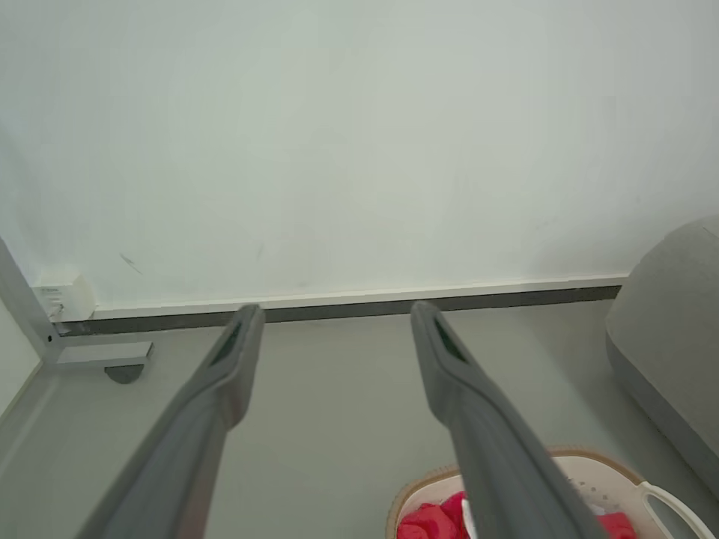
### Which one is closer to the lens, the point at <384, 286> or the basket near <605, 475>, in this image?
I'd say the basket near <605, 475>.

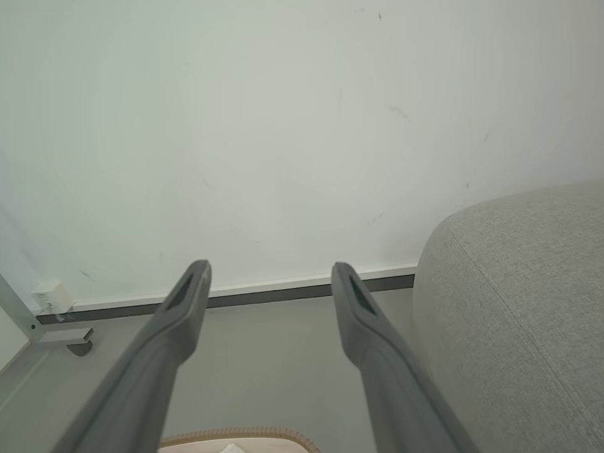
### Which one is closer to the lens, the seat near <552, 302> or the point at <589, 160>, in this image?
I'd say the seat near <552, 302>.

